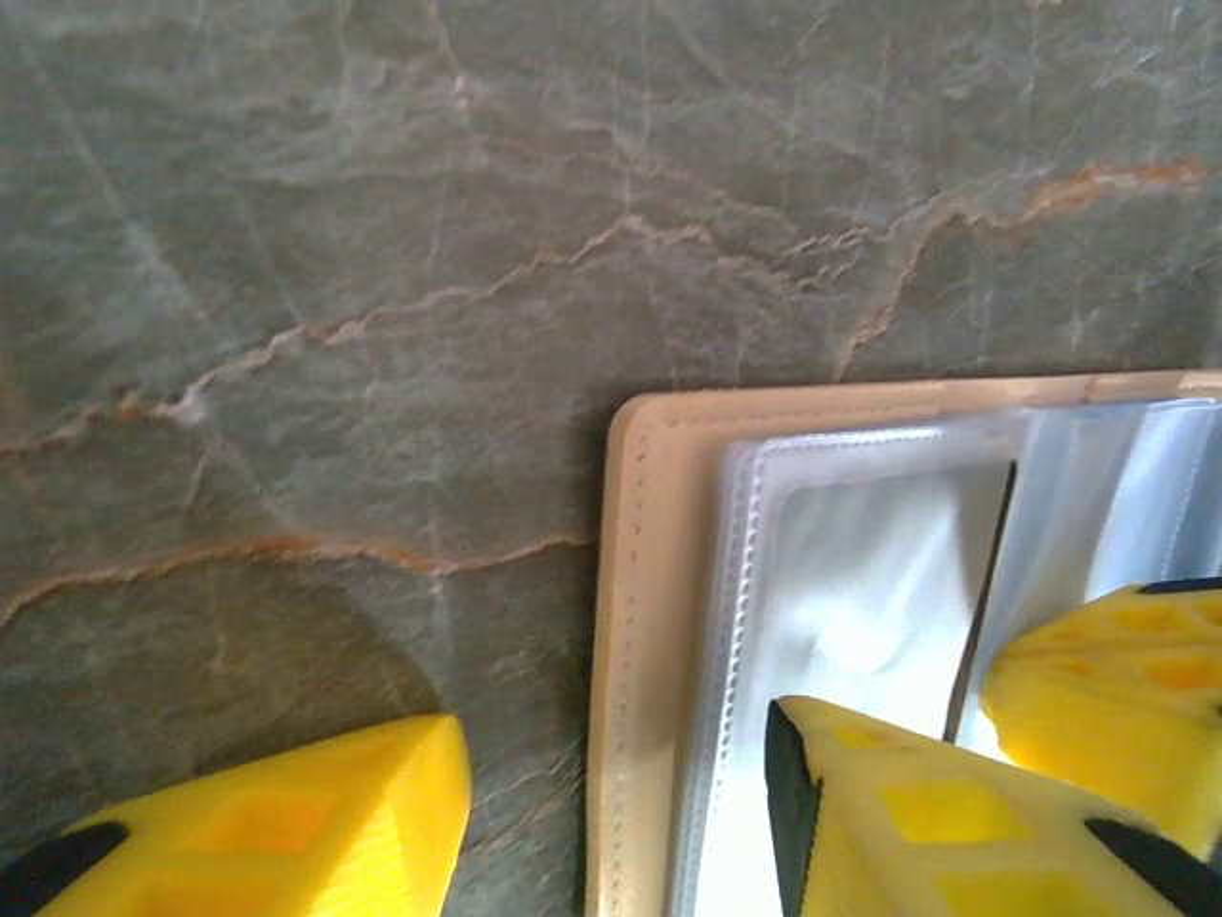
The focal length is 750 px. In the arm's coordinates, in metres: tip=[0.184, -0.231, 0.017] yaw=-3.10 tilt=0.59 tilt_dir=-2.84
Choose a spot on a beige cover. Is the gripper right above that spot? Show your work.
Beige cover: pixel (669, 438)
Going straight down, the gripper lands at: (595, 722)
Gap right in the image ≈ 0.011 m
Gap up in the image ≈ 0.036 m
Image right, in the arm's axes = (cos(yaw), sin(yaw)) = (cos(-3.10), sin(-3.10)) = (-0.999, -0.042)
Image up, in the arm's axes = (-sin(yaw), cos(yaw)) = (0.042, -0.999)
Move = gap right * image right + gap up * image up = 0.011 * (-0.999, -0.042) + 0.036 * (0.042, -0.999) = (-0.009, -0.036) m
Goal = tip + move = (0.184, -0.231) + (-0.009, -0.036) = (0.175, -0.267) m
Distance to move = sqrt((-0.009)^2 + (-0.036)^2) = 0.037 m
Lined up (within 0.02 m)? 0.037 >= 0.02, so no
